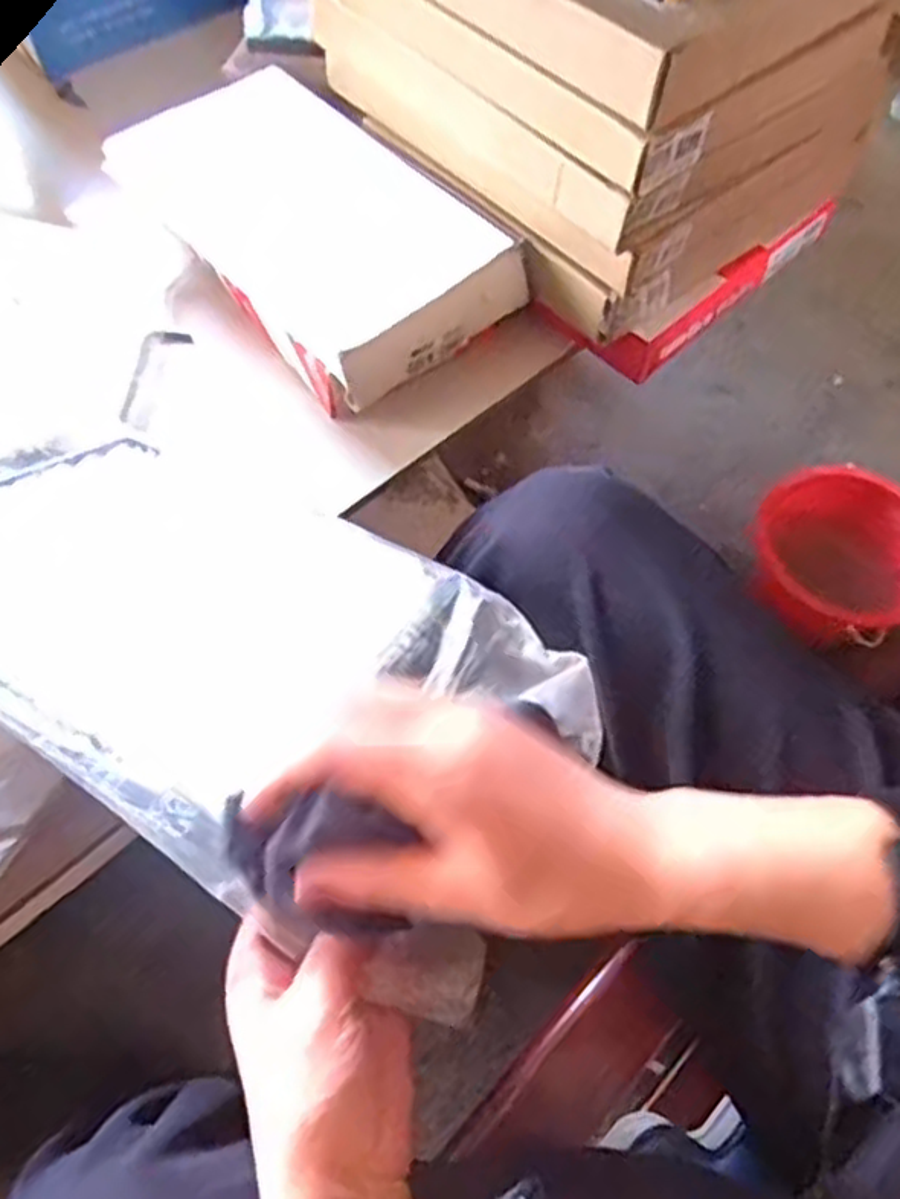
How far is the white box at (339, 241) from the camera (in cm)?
60.8
